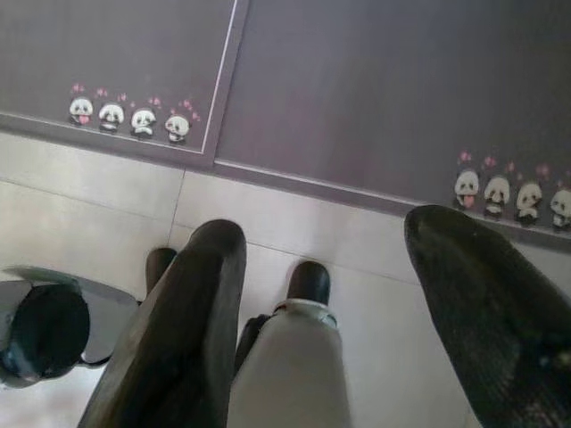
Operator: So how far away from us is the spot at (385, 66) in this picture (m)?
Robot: 0.587 metres.
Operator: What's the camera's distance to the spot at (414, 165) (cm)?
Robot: Roughly 58.8 centimetres from the viewpoint.
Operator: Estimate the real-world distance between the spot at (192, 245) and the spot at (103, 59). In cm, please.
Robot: approx 71.5 centimetres
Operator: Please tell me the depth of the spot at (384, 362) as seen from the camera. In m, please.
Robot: I'd estimate 0.600 metres.
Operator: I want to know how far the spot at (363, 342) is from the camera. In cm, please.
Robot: Around 60.5 centimetres.
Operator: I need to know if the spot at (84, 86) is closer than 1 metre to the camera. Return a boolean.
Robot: true
